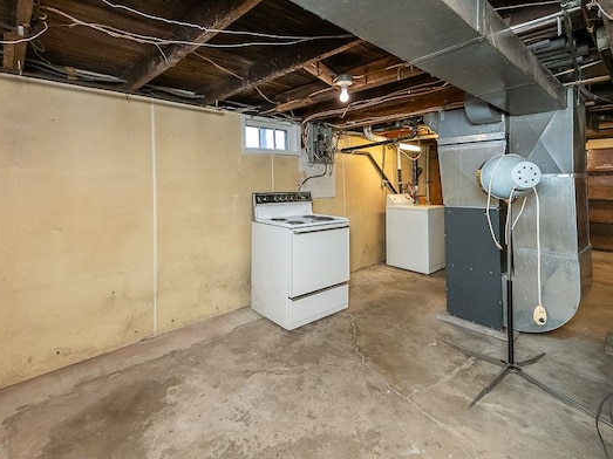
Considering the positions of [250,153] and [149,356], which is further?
[250,153]

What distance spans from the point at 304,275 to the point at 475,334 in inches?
60.6

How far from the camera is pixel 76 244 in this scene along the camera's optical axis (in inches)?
90.3

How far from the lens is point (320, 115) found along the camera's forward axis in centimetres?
332

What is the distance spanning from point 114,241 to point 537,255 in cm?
331

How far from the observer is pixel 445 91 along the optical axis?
2815mm

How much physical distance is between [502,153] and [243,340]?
8.51 ft

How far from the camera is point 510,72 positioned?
162 cm

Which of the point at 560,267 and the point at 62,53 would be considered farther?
the point at 560,267

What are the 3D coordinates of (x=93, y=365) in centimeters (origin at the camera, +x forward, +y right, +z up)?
(228, -157, -100)

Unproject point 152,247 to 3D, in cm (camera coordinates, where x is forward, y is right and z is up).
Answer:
(268, -132, -16)

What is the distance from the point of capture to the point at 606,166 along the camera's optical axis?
5.76 m

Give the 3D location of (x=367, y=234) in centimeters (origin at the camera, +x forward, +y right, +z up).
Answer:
(494, 93, -8)

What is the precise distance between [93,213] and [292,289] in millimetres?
1705

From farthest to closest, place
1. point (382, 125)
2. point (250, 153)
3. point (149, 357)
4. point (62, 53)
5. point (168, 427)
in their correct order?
point (382, 125)
point (250, 153)
point (149, 357)
point (62, 53)
point (168, 427)

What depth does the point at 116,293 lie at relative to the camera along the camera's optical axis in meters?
2.50

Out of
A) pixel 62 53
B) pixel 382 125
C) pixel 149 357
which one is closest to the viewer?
pixel 62 53

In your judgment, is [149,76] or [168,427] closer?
[168,427]

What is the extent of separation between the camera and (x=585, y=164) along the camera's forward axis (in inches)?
105

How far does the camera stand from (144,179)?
2601 mm

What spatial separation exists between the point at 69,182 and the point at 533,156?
3.46 metres

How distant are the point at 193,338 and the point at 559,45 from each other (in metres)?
3.20

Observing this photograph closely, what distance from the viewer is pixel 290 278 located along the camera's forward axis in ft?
9.29
